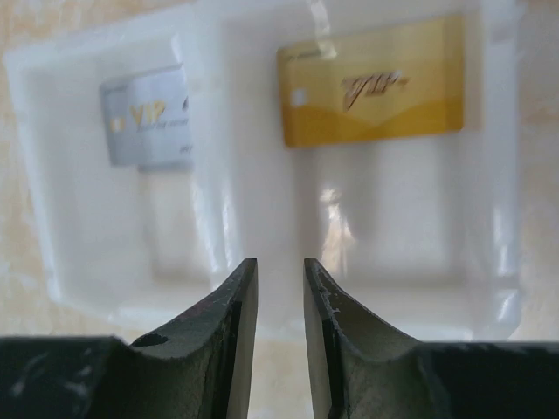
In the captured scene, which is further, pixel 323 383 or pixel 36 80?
pixel 36 80

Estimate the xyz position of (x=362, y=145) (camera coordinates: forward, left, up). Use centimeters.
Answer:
(22.3, -5.0, 3.8)

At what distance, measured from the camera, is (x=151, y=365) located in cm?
4.2

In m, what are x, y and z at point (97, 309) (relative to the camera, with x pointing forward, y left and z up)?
(0.243, 0.116, -0.064)

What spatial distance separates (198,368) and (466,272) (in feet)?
0.656

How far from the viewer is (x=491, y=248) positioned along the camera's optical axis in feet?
0.485

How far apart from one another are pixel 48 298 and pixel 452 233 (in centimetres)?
34.1

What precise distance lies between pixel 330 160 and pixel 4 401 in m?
0.213

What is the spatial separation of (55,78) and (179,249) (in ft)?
0.438

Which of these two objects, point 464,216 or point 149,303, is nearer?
point 464,216

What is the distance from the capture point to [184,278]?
28.3cm

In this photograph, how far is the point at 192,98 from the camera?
6.71 inches

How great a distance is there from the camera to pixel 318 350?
0.100 m

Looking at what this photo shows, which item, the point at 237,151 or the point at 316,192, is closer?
the point at 237,151

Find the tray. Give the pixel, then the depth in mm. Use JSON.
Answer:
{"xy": [409, 218], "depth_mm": 221}

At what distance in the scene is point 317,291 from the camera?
4.18 inches

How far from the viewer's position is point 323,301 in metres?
0.098

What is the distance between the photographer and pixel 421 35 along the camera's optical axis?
0.177m
